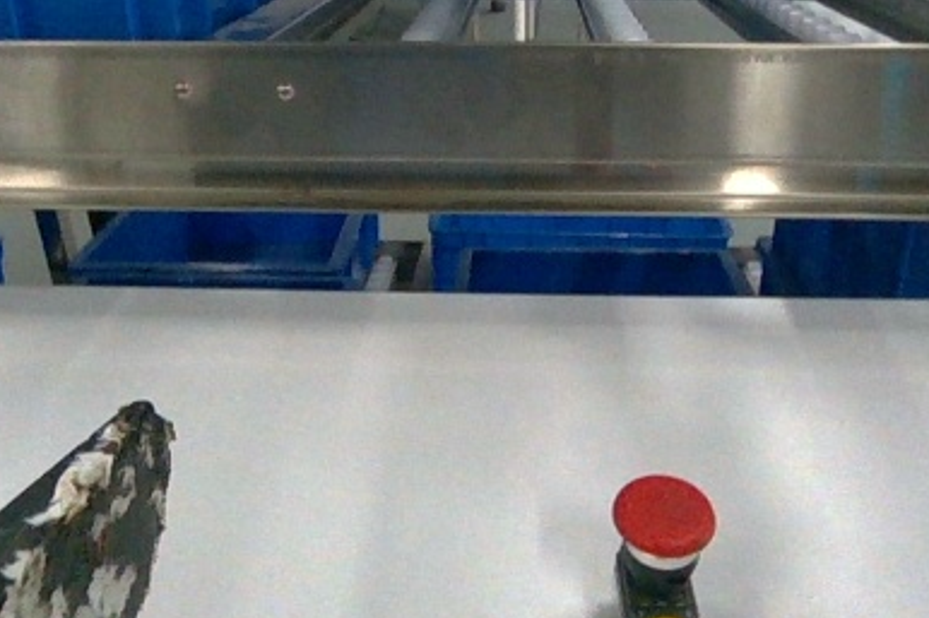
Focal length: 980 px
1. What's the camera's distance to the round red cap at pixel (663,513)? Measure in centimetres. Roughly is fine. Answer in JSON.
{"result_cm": 37}
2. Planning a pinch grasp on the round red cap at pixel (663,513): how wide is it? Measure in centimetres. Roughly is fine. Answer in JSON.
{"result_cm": 4}
